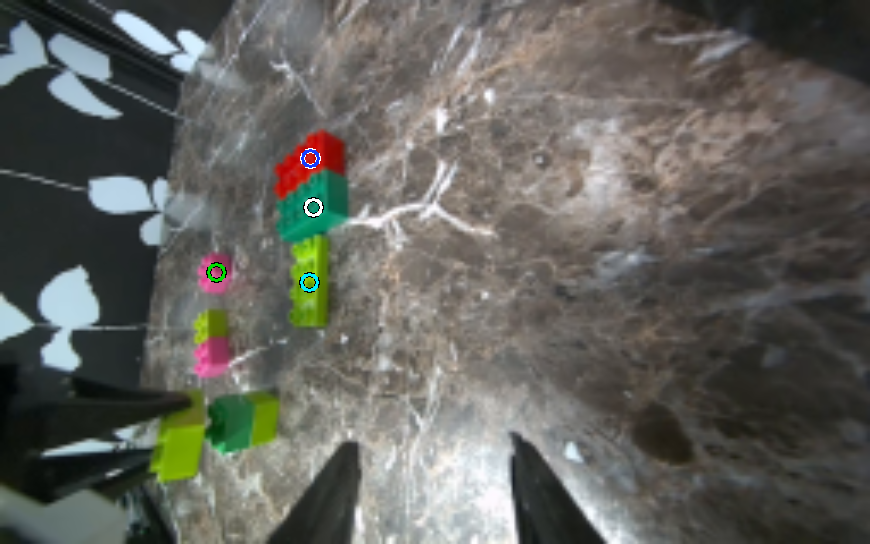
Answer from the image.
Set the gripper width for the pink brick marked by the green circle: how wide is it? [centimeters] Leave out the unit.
4.0
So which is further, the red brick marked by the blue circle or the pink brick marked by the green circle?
pink brick
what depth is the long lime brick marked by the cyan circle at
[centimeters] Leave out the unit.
22.8
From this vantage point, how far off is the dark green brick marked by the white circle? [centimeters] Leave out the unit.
21.1
